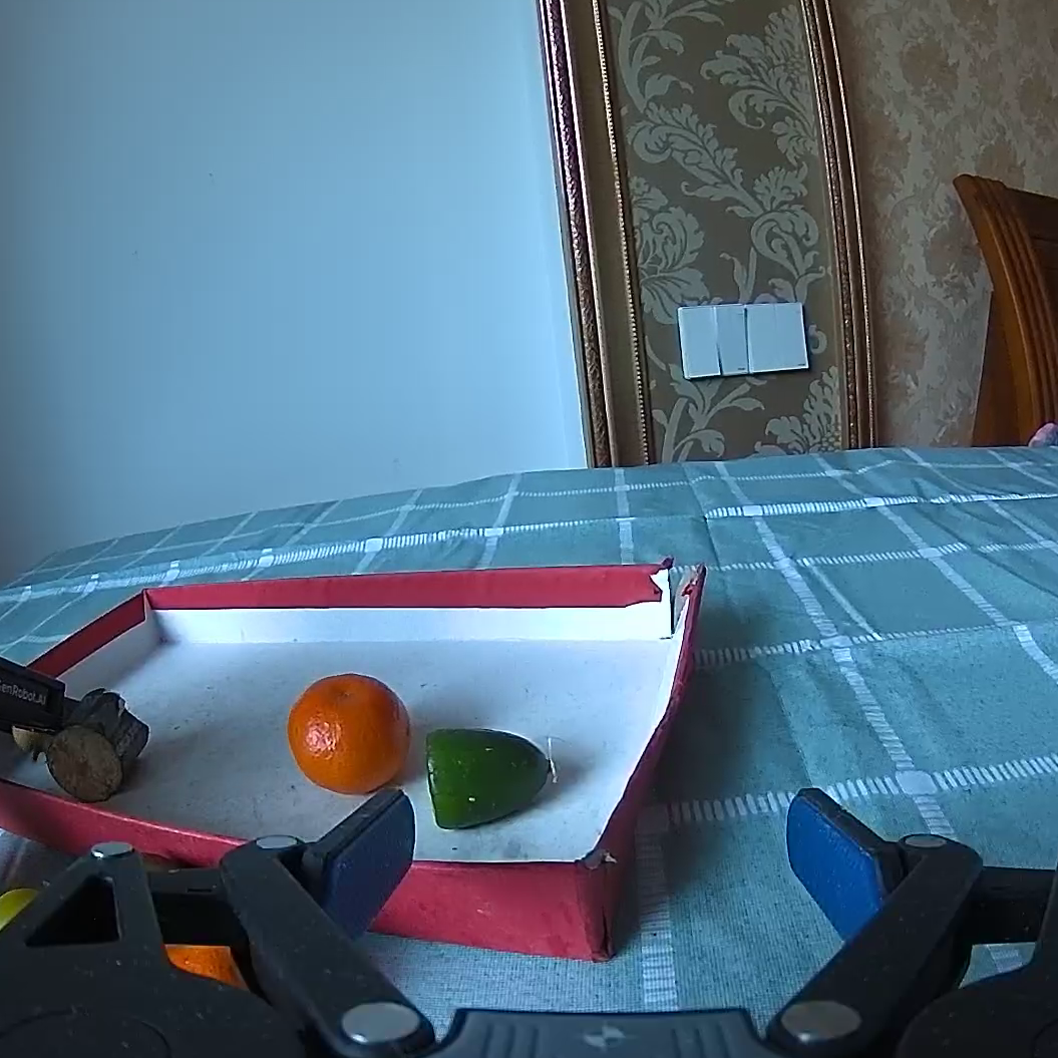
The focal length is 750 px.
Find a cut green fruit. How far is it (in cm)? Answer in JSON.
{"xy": [479, 775], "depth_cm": 22.5}
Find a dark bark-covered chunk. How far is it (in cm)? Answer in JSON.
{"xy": [99, 746], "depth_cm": 24.4}
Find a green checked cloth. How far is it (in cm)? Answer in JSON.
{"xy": [1010, 705], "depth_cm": 26.3}
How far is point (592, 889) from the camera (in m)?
0.169
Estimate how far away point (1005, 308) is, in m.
0.931
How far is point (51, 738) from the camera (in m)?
0.234
